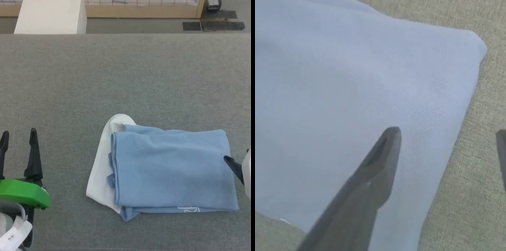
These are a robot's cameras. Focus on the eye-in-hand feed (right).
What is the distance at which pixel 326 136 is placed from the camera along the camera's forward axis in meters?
0.162

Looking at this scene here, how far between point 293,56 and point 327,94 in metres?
0.033

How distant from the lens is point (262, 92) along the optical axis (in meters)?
0.171

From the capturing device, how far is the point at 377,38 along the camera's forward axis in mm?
160

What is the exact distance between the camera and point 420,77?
14.9 centimetres

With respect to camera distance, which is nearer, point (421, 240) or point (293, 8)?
point (421, 240)

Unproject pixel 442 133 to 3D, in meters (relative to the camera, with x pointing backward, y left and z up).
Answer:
(-0.144, -0.037, -0.005)

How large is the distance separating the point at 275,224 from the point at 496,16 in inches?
7.99

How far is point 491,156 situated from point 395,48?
0.302ft

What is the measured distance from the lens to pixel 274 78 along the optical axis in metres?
0.170

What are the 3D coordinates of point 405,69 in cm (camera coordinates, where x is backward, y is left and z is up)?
(-15.2, -1.6, 3.5)

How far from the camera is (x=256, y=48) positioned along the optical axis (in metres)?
0.172

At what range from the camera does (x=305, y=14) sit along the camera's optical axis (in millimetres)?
170

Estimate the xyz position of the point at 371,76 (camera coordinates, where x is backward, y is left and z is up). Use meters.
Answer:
(-0.154, 0.005, 0.030)

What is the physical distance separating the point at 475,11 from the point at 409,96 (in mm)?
74

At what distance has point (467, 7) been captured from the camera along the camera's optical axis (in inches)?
5.94

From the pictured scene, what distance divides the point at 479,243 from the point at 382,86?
0.111 meters

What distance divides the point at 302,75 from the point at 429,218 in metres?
0.120

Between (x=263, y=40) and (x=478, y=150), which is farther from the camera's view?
(x=263, y=40)

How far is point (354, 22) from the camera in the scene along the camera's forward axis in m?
0.164

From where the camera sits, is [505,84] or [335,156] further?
[335,156]
